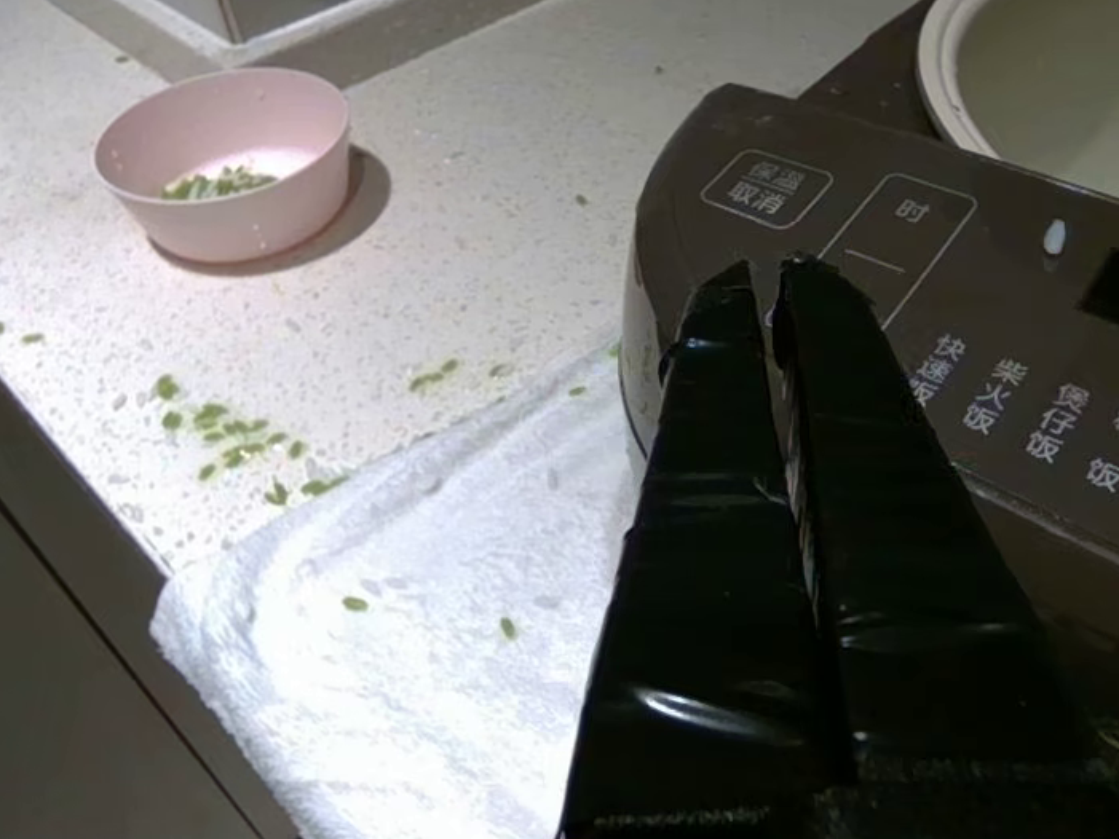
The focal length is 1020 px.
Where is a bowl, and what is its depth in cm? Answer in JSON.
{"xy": [259, 118], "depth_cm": 54.9}
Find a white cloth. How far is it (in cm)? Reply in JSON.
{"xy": [395, 713], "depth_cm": 32.3}
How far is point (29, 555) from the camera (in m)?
0.645
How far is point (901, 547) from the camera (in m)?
0.085
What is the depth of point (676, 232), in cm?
19.9
